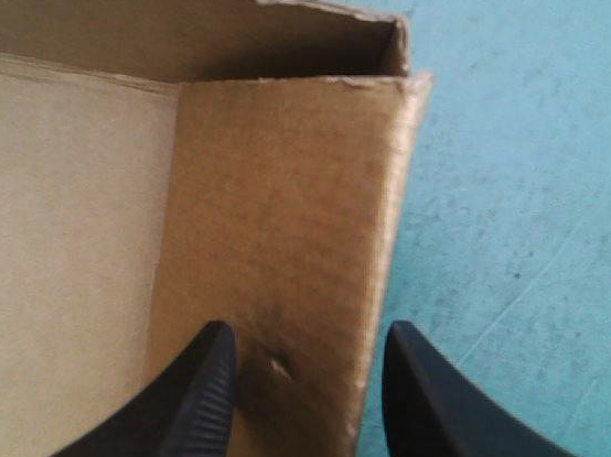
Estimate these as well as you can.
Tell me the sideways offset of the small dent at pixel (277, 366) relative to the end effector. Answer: left: 0.6cm
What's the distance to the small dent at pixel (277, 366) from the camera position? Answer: approx. 11.7cm
